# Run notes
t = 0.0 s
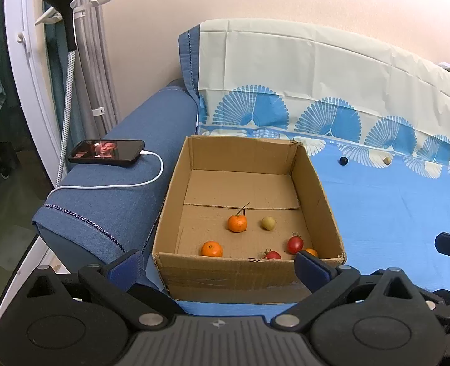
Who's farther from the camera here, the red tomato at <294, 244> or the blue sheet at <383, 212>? the blue sheet
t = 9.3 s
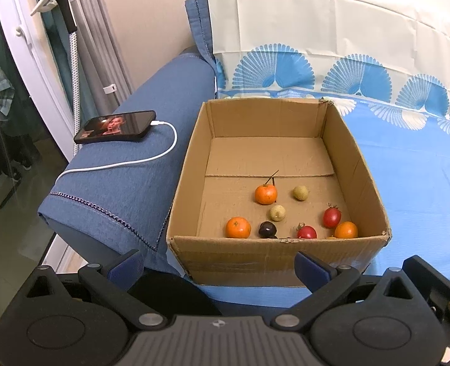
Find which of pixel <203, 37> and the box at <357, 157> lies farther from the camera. pixel <203, 37>
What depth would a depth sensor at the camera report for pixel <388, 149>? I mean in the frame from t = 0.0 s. around 78.4 cm
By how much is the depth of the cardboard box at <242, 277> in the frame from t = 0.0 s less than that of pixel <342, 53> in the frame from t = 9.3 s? 27.8 cm
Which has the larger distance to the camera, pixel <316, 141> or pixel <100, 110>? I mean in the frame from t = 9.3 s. pixel <100, 110>
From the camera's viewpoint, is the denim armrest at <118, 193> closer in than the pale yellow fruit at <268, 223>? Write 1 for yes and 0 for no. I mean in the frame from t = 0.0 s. 1
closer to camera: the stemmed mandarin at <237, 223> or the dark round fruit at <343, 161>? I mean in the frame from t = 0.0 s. the stemmed mandarin
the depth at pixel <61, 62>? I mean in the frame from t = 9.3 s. around 63.9 cm
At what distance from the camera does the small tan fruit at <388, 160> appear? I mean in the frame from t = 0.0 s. around 71.7 cm
